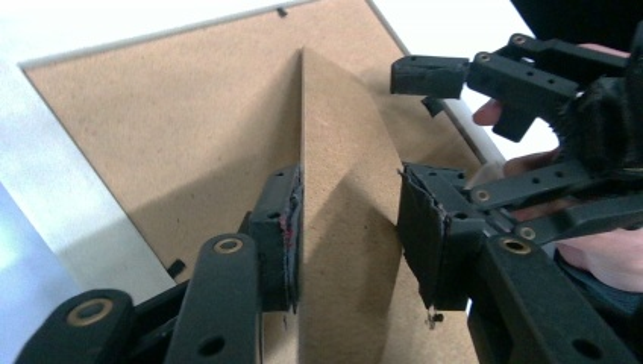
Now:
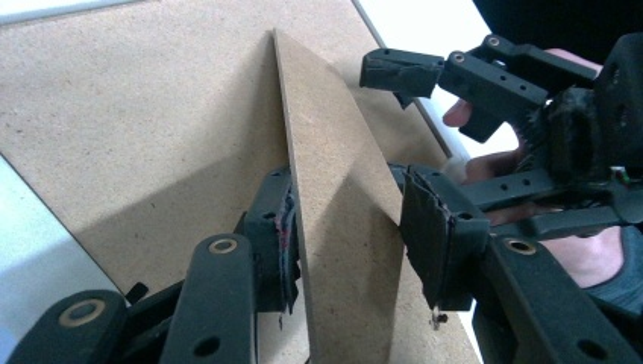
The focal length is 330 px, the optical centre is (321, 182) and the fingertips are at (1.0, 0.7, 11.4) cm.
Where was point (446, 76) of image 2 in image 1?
[473, 76]
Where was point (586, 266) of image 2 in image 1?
[640, 265]
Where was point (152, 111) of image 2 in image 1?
[195, 118]
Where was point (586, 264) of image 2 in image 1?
[640, 263]
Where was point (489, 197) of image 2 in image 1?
[518, 192]
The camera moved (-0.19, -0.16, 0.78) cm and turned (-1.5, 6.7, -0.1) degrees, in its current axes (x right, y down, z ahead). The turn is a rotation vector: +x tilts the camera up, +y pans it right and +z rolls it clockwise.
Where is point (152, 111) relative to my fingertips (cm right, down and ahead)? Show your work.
Same point in image 1: (195, 118)
Lens distortion: small
Without the rotation = (195, 118) rotated by (1.5, -6.7, 0.1) degrees = (148, 105)
Shift in y = 105 - 111 = -6 px, too small to triangulate
Depth by eye ≈ 13.7 cm
Right of the camera = (x - centre x) × depth / focal length = (152 - 321) × 13.7 / 330 = -7.0 cm
Down from the camera = (y - centre y) × depth / focal length = (111 - 182) × 13.7 / 330 = -2.9 cm
From the fingertips = (right, down, depth) - fingertips = (-7.0, -2.9, 13.7) - (1.0, 0.7, 11.4) = (-8.0, -3.6, 2.3) cm
Between the fingers? no
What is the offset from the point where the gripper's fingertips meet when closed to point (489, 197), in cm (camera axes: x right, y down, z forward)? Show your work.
Same point in image 1: (518, 192)
Lens distortion: too large to triangulate
Depth by eye ≈ 14.4 cm
Right of the camera = (x - centre x) × depth / focal length = (489 - 321) × 14.4 / 330 = 7.3 cm
Down from the camera = (y - centre y) × depth / focal length = (197 - 182) × 14.4 / 330 = 0.7 cm
From the fingertips = (right, down, depth) - fingertips = (7.3, 0.7, 14.4) - (1.0, 0.7, 11.4) = (6.3, 0.0, 3.0) cm
Between the fingers? no
